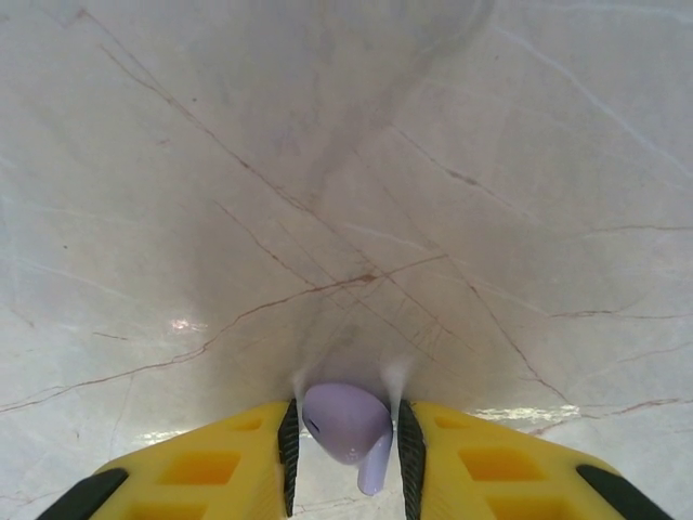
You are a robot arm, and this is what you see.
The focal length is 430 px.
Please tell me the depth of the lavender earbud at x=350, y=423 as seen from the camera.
~8.3 cm
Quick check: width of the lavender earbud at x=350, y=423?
~1.5 cm
